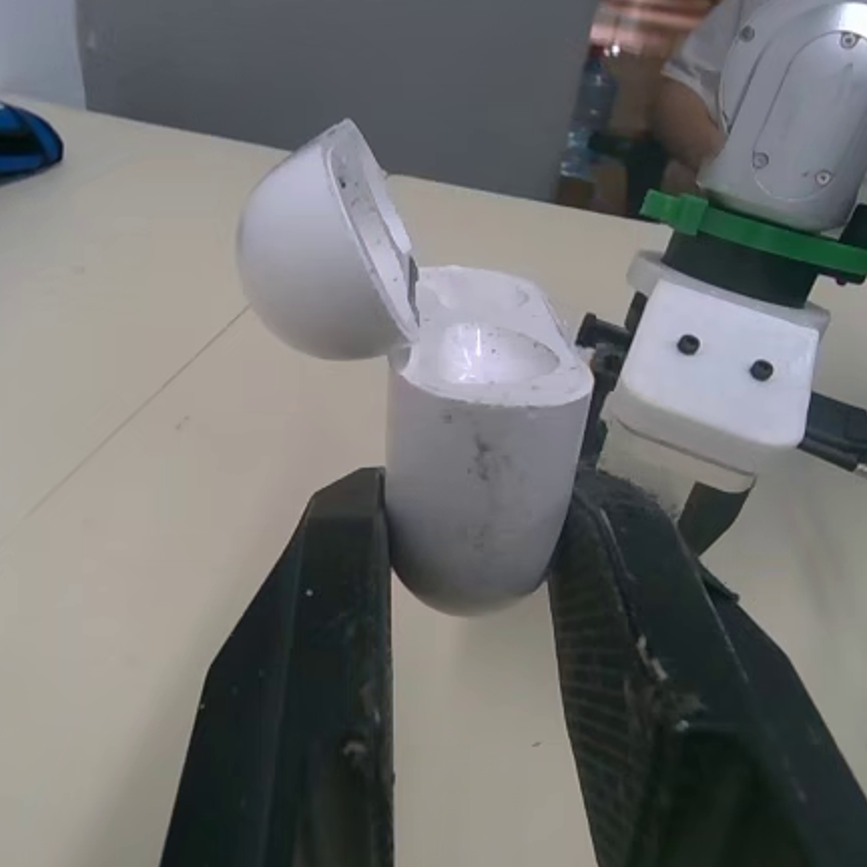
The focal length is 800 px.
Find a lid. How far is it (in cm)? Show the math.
Location: (326, 247)
Edges: (286, 161), (363, 357)
Apparent size = sqrt((363 - 286)^2 + (357 - 161)^2) = 211 px
Actual size ≈ 2.0 cm
Depth = focal length * actual size / apparent size = 800 * 2.0 / 211 = 7.6 cm
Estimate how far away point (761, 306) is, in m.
0.208
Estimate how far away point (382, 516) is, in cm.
8.2
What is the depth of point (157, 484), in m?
0.300
